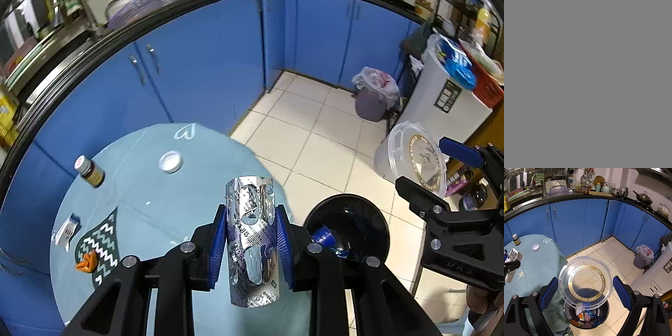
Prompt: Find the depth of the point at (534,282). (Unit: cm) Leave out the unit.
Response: 23

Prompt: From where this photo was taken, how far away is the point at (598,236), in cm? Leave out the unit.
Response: 124

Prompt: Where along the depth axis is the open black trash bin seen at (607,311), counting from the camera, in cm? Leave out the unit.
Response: 30

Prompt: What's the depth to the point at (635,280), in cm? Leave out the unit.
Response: 84

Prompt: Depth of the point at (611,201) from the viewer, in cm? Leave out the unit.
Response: 87

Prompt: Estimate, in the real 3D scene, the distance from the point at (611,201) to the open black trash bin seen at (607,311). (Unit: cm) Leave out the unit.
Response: 114

